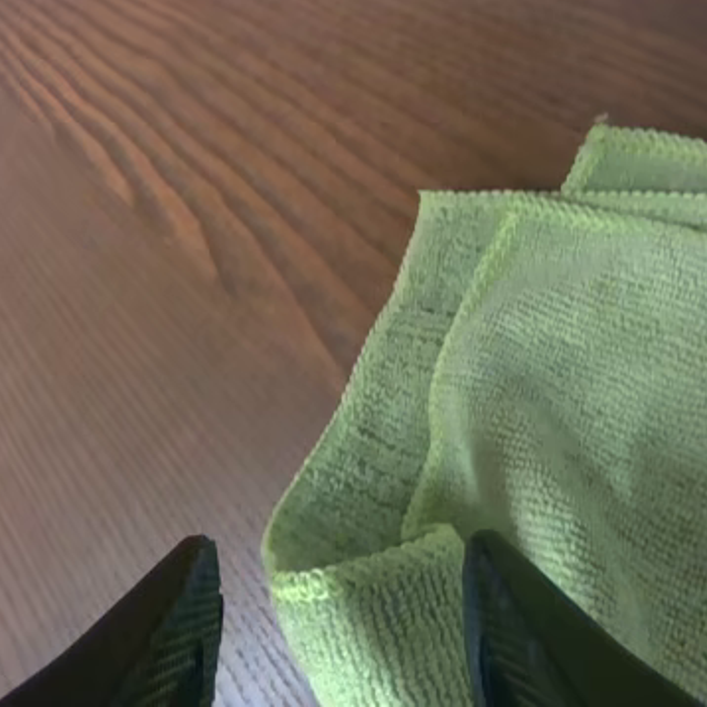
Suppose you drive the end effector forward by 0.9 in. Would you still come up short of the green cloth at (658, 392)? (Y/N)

Y

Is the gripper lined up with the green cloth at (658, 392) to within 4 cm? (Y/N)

N

